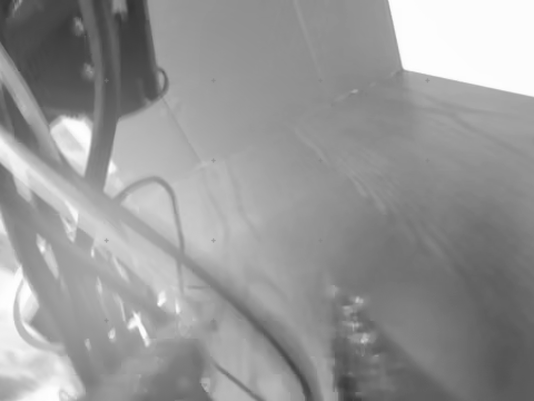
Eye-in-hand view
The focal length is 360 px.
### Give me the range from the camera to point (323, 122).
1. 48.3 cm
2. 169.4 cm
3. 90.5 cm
3.

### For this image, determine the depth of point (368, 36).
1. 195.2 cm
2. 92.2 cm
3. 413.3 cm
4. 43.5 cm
2.

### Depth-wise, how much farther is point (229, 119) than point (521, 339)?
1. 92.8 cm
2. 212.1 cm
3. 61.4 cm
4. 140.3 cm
3.

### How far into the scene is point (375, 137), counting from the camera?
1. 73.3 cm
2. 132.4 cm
1.

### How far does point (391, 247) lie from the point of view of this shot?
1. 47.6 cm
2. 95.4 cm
1.

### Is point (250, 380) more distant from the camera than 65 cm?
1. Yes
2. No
2.

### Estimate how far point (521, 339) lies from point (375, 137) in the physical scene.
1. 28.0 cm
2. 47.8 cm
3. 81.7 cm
2.

